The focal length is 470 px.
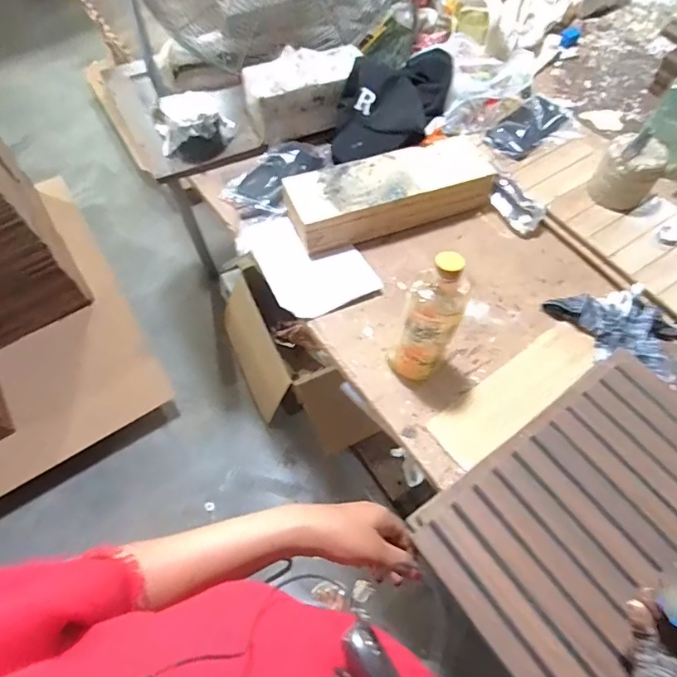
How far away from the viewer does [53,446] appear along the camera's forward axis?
1499 millimetres

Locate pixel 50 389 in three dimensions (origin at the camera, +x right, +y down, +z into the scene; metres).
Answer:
(-0.982, 0.174, 1.607)

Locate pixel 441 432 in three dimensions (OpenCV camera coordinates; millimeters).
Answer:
(135, 124, 619)

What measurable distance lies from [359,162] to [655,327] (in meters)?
0.523

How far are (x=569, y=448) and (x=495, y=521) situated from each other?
0.432 ft

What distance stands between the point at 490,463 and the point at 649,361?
0.331 meters

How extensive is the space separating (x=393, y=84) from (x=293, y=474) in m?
1.122

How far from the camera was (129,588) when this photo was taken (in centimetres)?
34.9

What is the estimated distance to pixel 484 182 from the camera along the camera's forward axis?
0.805 metres

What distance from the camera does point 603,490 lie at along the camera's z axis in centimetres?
52.7

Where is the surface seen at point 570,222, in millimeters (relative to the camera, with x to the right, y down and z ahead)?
(384, -192, 782)

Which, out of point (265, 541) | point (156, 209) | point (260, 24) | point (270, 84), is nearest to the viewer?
point (265, 541)

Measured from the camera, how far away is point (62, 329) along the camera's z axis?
1.690 meters

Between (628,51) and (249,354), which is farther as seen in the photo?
(249,354)

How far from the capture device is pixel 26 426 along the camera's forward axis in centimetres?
157.5

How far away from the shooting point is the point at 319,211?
728mm

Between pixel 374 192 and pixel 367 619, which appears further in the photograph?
pixel 367 619

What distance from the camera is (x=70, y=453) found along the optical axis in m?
1.482

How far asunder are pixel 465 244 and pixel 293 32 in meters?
0.707

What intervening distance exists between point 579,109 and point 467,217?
0.410 m

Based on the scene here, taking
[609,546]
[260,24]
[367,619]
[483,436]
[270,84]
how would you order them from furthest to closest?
[367,619]
[260,24]
[270,84]
[483,436]
[609,546]

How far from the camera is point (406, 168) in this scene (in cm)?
78.5

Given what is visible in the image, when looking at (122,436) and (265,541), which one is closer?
(265,541)
